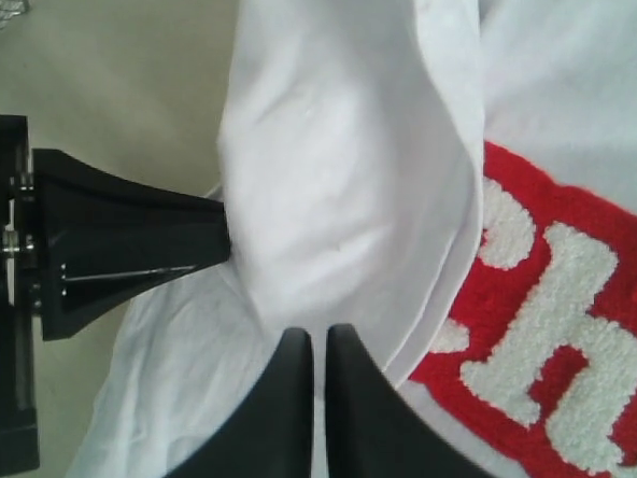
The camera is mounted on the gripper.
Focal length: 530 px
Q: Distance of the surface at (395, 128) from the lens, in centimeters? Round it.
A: About 19cm from the camera.
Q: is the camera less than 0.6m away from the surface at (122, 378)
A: yes
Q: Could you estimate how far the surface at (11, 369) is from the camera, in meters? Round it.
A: Estimated at 0.15m.
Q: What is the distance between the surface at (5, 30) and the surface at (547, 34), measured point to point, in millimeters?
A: Roughly 287mm.
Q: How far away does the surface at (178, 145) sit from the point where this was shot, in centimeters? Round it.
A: It's roughly 24cm from the lens.
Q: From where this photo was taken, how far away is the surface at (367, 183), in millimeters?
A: The depth is 198mm.
